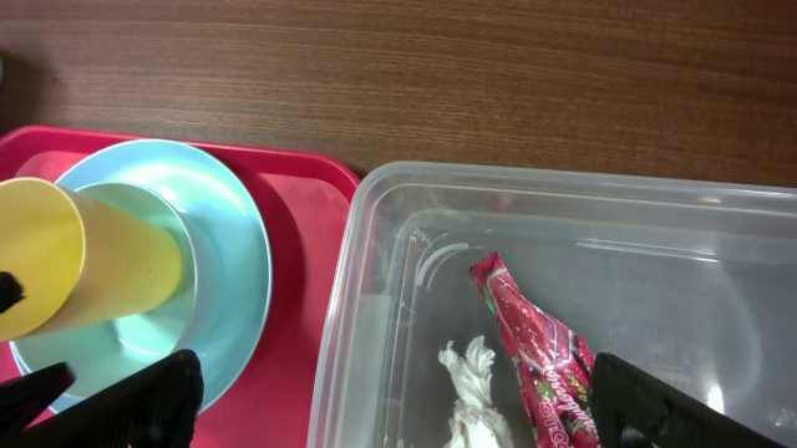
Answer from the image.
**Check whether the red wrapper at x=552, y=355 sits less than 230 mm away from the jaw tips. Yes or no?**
Yes

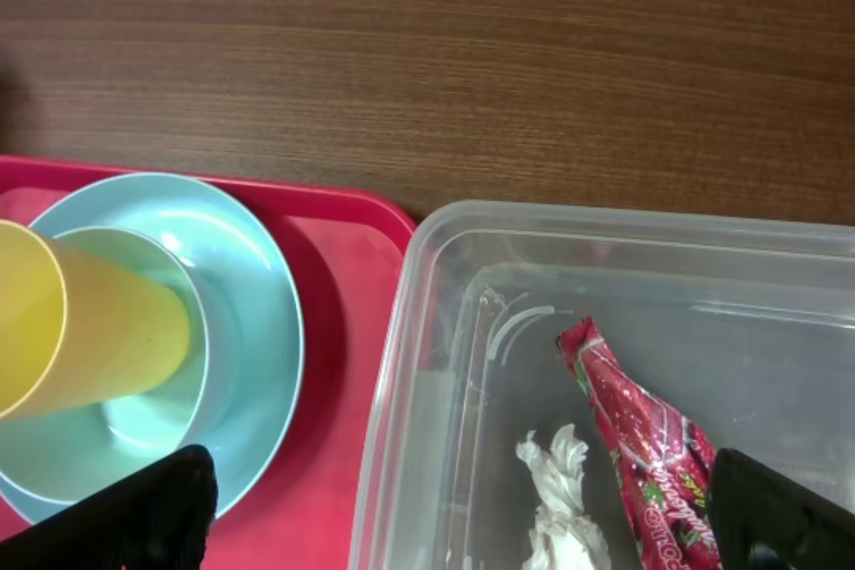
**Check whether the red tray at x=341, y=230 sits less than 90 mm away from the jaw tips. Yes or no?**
No

